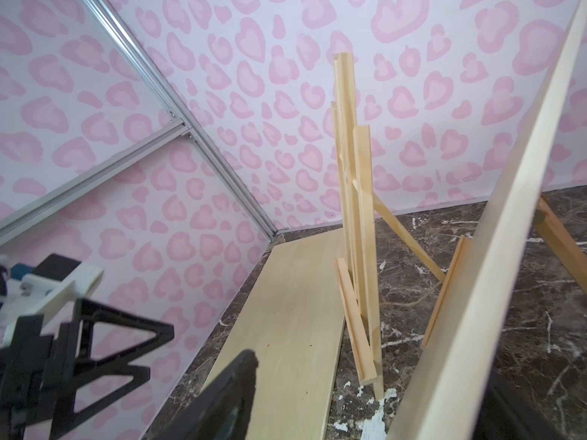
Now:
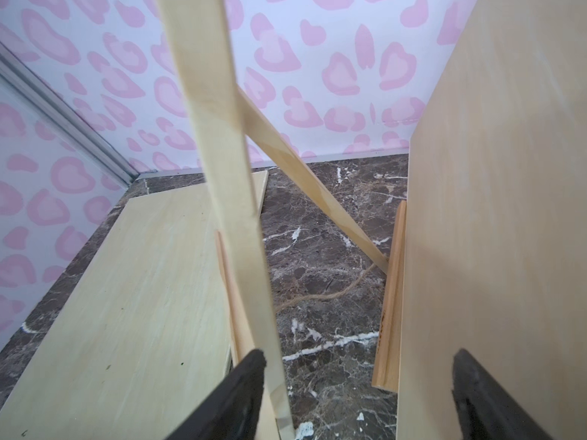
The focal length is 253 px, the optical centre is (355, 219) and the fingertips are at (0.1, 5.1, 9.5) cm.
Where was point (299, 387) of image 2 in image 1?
[386, 365]
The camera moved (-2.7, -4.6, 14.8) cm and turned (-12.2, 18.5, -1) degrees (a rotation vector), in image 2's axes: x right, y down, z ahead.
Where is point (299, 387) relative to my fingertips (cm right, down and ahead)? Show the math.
Match in image 1: (386, 365)
Lens distortion: small
Without the rotation = (386, 365) rotated by (12.2, -18.5, 1) degrees = (302, 301)
Shift in y = 301 − 387 = -86 px
Pixels from centre = 301 − 219 = 82 px
Depth = (focal length × move down − pixels from centre × move ahead) ÷ shift = (253 × (-4.6) − 82 × 14.8) ÷ (-86) = (-1163.8 − 1213.6) ÷ (-86) = -2377.4 ÷ (-86) = 27.6 cm
Right of the camera ≈ -6.1 cm
Down from the camera ≈ 17.1 cm
Offset = (right, down, depth) − fingertips = (-6.1, 17.1, 27.6) − (0.1, 5.1, 9.5) = (-6.2, 12.0, 18.1) cm
Is that point where the fingertips would close? no
